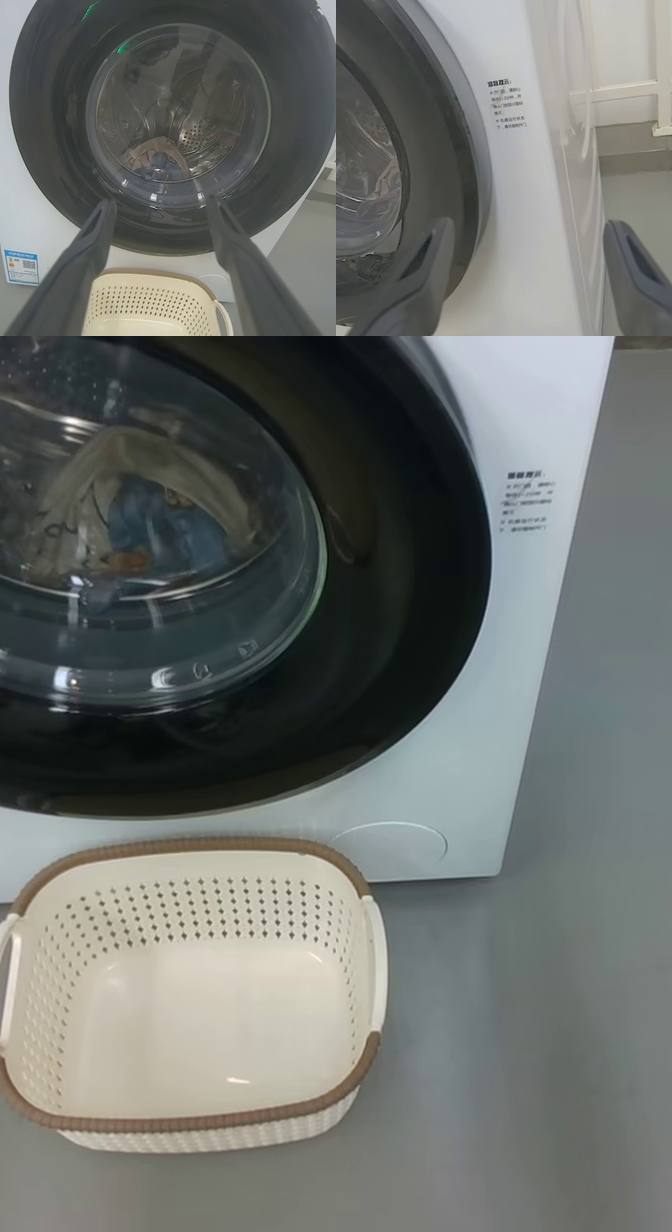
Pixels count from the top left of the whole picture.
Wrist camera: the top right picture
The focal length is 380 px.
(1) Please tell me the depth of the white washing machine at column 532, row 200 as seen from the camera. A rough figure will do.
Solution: 15 inches
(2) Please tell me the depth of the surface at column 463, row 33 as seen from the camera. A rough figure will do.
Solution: 13 inches
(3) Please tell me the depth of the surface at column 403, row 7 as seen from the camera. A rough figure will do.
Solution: 12 inches
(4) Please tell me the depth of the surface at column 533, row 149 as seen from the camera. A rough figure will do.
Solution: 14 inches
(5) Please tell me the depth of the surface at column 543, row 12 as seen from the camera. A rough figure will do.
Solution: 13 inches
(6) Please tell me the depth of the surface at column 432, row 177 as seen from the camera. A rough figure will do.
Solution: 14 inches
